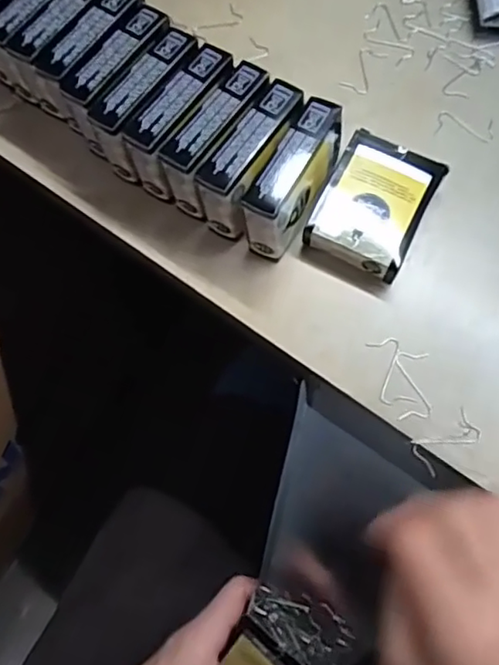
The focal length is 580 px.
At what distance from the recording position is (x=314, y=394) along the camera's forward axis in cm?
33.1

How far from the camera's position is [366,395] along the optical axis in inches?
12.08

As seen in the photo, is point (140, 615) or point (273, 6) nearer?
point (273, 6)

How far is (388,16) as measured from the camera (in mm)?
371

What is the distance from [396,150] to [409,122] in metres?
0.042

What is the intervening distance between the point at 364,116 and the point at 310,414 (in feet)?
0.610

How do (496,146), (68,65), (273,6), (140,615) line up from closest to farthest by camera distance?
(68,65)
(496,146)
(273,6)
(140,615)

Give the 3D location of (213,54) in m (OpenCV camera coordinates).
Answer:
(-0.019, -0.149, 0.302)

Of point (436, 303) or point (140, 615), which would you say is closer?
point (436, 303)

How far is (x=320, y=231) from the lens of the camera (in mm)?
310

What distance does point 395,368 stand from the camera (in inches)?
12.18

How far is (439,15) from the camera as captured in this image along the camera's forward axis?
0.370 m

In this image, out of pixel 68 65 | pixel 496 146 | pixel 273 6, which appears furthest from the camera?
pixel 273 6

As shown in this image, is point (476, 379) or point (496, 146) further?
point (496, 146)

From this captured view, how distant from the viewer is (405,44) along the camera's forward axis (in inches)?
14.41

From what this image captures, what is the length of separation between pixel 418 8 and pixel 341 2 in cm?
5.1

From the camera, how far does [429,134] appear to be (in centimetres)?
34.7

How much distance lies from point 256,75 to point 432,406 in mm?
196

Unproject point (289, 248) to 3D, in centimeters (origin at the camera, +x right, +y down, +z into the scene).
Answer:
(2.3, -4.8, 32.9)

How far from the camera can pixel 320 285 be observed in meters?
0.325

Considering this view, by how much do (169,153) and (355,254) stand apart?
0.360 ft

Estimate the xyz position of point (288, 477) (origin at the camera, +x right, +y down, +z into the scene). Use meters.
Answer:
(0.023, 0.084, 0.349)

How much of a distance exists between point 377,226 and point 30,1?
228 millimetres
